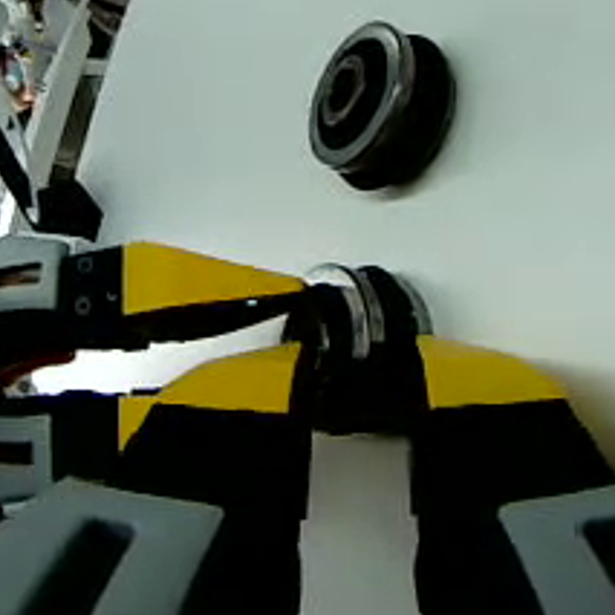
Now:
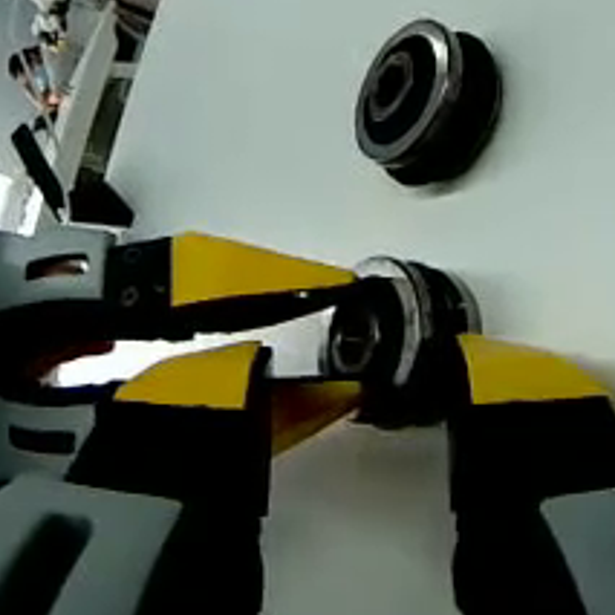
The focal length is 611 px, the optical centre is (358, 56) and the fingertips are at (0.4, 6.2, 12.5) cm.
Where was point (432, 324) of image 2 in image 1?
[384, 330]
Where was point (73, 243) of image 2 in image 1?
[28, 253]
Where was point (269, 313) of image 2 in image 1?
[220, 321]
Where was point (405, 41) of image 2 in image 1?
[358, 45]
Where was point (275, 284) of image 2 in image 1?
[226, 292]
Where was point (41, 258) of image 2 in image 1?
out of view
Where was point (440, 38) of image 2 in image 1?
[392, 42]
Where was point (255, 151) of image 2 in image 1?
[215, 154]
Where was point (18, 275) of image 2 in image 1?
out of view
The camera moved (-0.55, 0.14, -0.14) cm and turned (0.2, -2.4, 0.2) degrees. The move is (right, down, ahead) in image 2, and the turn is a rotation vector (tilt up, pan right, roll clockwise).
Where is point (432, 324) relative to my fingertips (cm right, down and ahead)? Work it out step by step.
Match in image 1: (384, 330)
Lens distortion: too large to triangulate
Depth ≈ 12.1 cm
Right of the camera ≈ 1.6 cm
Down from the camera ≈ 5.7 cm
From the fingertips = (right, down, depth) − fingertips = (1.6, 5.7, 12.1) − (0.4, 6.2, 12.5) = (1.2, -0.5, -0.4) cm
Between the fingers? yes
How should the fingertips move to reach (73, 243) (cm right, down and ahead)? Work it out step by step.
Match in image 1: (28, 253)
Lens distortion: too large to triangulate
Depth ≈ 15.5 cm
Right of the camera ≈ -8.1 cm
Down from the camera ≈ 5.3 cm
From the fingertips = (right, down, depth) − fingertips = (-8.1, 5.3, 15.5) − (0.4, 6.2, 12.5) = (-8.5, -0.9, 3.0) cm
Between the fingers? no
